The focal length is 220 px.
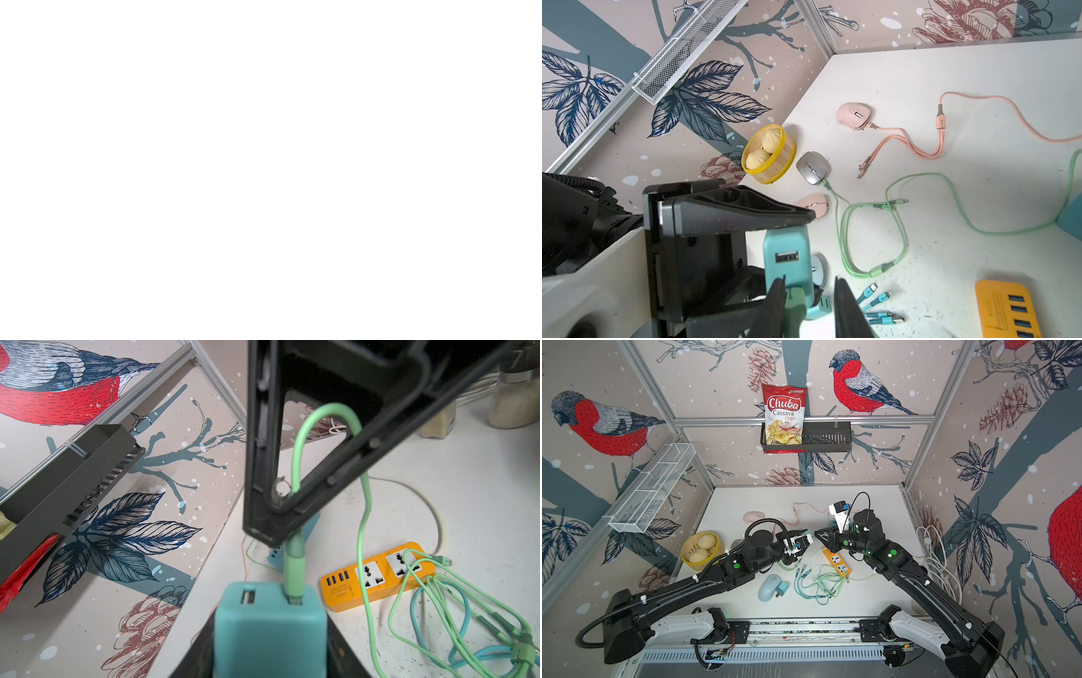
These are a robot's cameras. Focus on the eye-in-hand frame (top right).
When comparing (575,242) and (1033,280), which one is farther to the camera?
(1033,280)

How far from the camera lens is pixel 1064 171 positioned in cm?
29.6

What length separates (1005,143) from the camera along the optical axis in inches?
13.85

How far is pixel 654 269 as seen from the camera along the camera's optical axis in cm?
12.9

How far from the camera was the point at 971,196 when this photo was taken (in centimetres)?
34.1

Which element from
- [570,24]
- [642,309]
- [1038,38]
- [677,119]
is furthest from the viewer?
[677,119]

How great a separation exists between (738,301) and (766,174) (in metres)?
0.467

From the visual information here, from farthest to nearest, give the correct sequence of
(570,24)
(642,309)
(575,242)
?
(570,24) > (575,242) > (642,309)

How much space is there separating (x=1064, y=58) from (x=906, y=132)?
26.6 cm

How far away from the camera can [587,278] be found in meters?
0.085

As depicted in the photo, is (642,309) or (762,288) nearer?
(642,309)

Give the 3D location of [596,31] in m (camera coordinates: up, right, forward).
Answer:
(0.289, -0.486, 0.476)

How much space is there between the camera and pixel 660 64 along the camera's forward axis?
526 mm

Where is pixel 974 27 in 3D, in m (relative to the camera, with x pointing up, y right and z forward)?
(0.301, 0.371, 0.494)

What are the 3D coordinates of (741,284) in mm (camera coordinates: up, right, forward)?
(-79, -52, 160)

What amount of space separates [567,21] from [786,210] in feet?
2.198

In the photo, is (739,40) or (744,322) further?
(739,40)

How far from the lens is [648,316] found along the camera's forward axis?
125mm

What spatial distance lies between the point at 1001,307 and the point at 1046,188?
0.556 ft

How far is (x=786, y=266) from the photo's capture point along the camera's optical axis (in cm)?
11.8

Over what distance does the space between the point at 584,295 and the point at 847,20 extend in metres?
0.817

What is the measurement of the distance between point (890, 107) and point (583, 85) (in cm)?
71.9

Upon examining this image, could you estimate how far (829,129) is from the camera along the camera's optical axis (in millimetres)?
607
